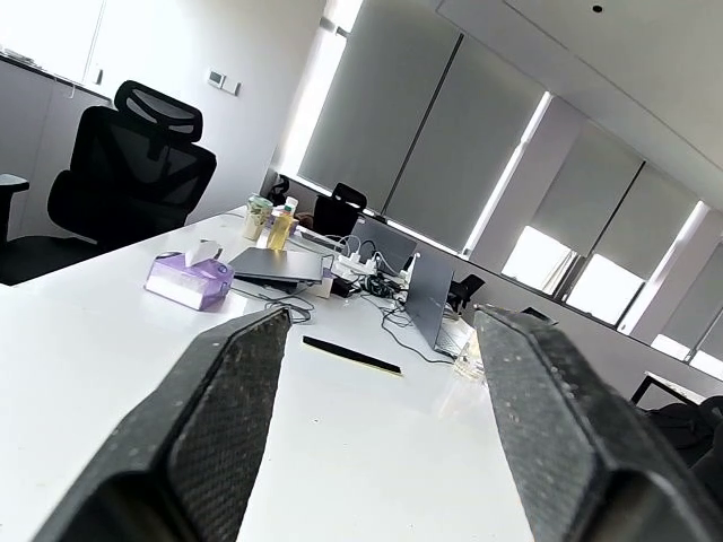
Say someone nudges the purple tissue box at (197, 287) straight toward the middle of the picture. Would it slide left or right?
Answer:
Right
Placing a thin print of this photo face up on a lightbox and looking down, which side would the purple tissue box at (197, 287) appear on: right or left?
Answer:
Left
